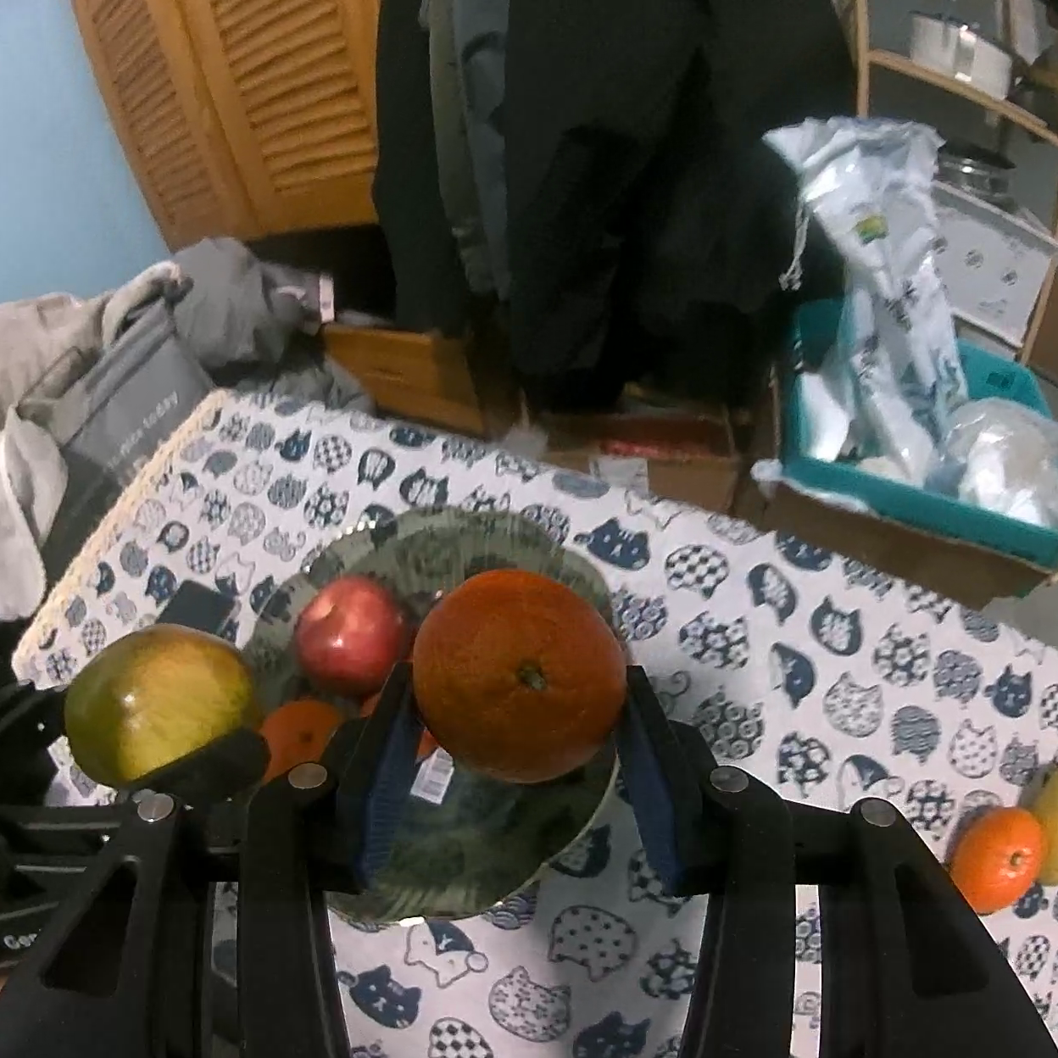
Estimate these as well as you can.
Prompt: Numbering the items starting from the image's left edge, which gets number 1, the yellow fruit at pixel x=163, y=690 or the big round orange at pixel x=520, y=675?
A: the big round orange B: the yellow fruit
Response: B

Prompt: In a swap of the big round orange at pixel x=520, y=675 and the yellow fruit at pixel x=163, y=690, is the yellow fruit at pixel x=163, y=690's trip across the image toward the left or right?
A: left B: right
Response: B

